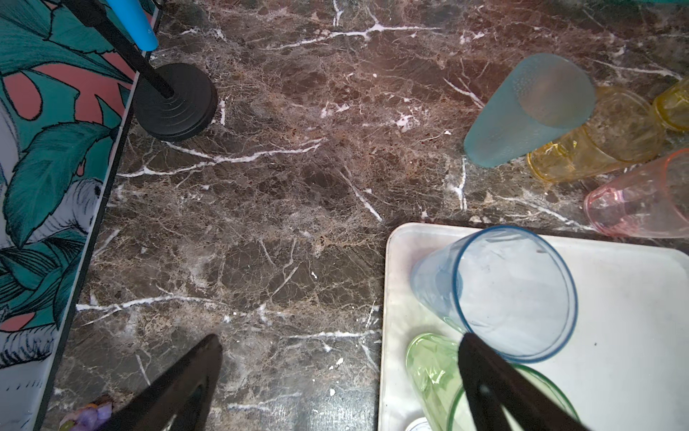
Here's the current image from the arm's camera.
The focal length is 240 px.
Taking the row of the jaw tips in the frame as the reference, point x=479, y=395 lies below it.
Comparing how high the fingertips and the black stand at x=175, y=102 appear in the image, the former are lower.
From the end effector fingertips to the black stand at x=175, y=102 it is 37.7 centimeters.
